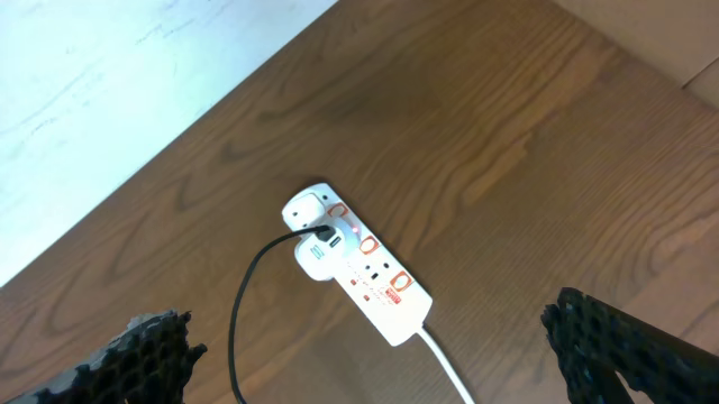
Looking down the gripper's axis, how far ahead of the tips is the socket at (355, 262) (cm)?
27.6 centimeters.

